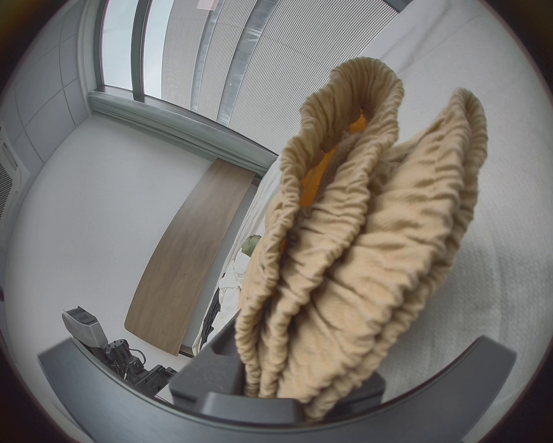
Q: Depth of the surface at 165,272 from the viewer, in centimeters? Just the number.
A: 77.9
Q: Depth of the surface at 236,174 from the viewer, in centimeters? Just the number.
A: 124.6
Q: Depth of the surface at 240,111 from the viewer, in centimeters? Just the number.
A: 94.5
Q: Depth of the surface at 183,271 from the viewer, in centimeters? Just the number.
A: 82.5
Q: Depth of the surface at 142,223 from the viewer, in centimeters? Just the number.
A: 84.8
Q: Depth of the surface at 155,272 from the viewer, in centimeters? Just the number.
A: 75.5
